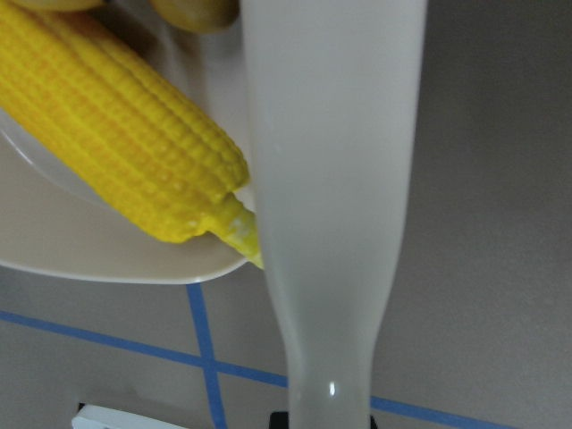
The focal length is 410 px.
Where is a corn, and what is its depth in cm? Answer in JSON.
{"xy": [82, 93], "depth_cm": 14.0}
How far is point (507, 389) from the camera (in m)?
0.206
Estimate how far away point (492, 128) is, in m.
0.150
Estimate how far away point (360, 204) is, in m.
0.103
